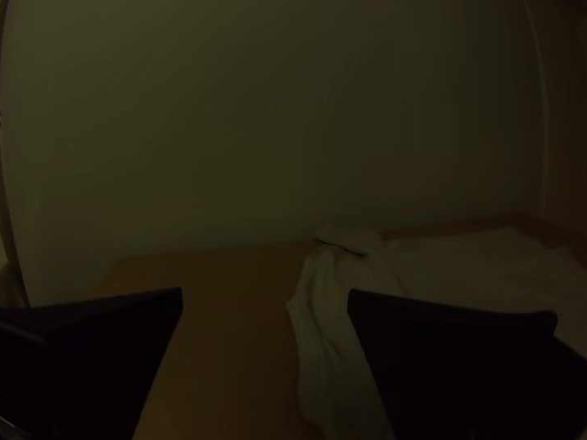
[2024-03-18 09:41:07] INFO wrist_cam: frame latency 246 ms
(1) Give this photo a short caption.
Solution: Pale cloth on a surface in dim light
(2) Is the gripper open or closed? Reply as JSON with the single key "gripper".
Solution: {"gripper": "open"}
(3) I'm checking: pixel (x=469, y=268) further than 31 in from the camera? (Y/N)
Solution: N
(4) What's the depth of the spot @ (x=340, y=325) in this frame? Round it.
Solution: 12 in
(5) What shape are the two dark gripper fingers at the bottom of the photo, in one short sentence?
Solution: They are broad and angular, each tapering towards the middle of the photo.
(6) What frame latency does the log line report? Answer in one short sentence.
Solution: The log line reports a frame latency of 246 ms.
